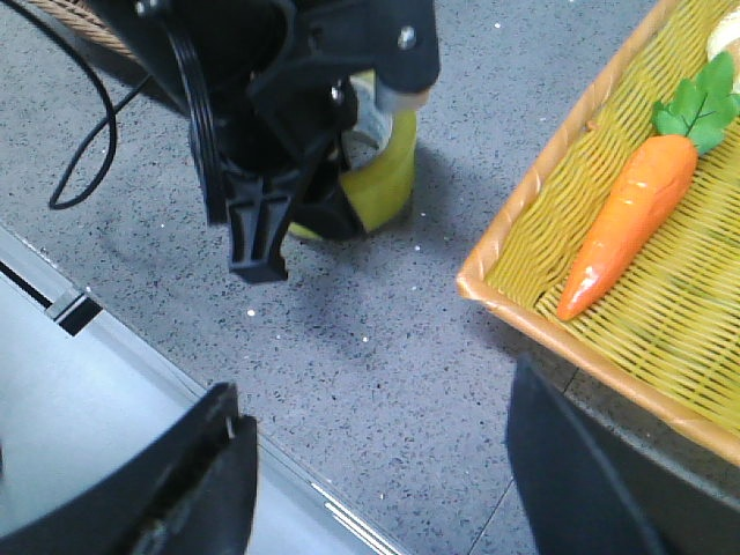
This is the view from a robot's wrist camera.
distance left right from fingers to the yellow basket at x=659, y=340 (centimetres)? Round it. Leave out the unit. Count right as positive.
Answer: 16
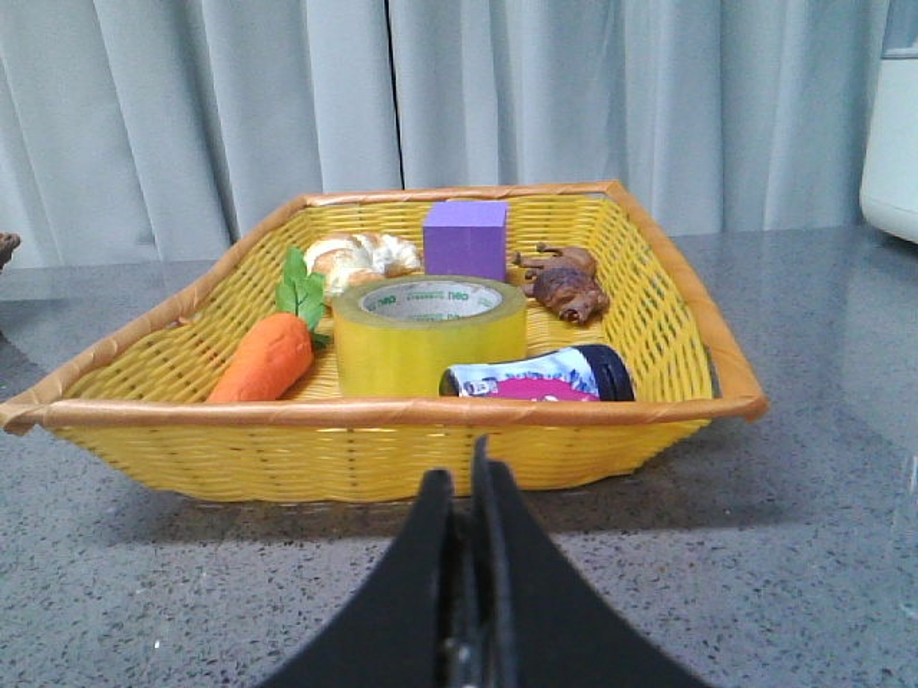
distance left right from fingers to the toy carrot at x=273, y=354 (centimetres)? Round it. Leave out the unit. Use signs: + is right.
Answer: -11
